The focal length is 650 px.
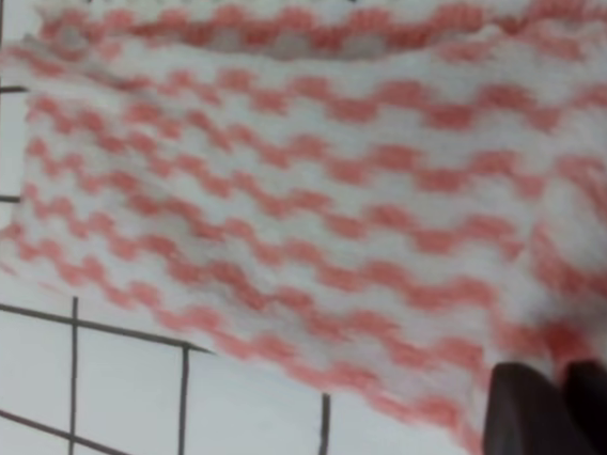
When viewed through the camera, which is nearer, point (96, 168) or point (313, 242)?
point (313, 242)

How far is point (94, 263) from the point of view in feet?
0.656

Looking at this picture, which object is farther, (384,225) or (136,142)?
(136,142)

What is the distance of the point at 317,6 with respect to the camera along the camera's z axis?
17.5 cm

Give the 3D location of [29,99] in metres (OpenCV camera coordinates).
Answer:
(-0.096, -0.045, 0.228)

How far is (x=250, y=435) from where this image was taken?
0.613 feet

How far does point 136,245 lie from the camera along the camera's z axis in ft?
0.632

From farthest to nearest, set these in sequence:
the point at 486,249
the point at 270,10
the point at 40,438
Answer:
the point at 40,438 > the point at 270,10 > the point at 486,249

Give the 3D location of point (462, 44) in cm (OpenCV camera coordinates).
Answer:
(3.7, -4.3, 15.5)

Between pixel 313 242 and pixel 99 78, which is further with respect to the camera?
pixel 99 78

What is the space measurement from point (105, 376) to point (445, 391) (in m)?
0.117

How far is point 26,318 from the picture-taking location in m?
0.235

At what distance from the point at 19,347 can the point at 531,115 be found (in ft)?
0.627

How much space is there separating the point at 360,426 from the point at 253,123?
0.281ft

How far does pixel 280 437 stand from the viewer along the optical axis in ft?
0.597

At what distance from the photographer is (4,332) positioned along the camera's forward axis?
0.788 ft

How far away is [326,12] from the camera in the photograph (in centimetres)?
17.4

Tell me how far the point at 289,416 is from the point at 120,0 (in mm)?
140

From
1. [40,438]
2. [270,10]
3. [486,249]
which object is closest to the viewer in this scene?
[486,249]

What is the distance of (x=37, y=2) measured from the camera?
23.1 centimetres

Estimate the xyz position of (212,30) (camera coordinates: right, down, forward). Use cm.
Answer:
(-2.7, -5.7, 19.0)

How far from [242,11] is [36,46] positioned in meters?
0.079

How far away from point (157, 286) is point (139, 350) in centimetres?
3.3
